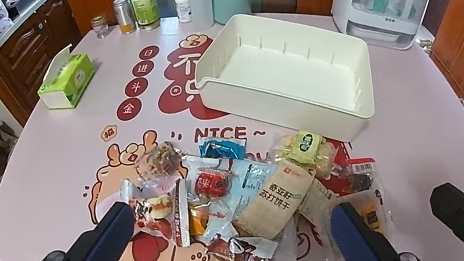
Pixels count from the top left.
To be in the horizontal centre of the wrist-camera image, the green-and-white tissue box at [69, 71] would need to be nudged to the right.
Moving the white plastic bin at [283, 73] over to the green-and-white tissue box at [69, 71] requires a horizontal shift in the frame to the left.
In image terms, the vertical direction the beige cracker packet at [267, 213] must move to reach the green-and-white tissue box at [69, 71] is up.
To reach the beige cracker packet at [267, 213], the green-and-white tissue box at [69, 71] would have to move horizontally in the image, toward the right.
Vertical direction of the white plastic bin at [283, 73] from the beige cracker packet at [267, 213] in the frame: up
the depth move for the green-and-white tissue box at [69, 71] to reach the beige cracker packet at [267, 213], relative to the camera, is closer
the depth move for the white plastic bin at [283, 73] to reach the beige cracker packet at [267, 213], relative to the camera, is closer
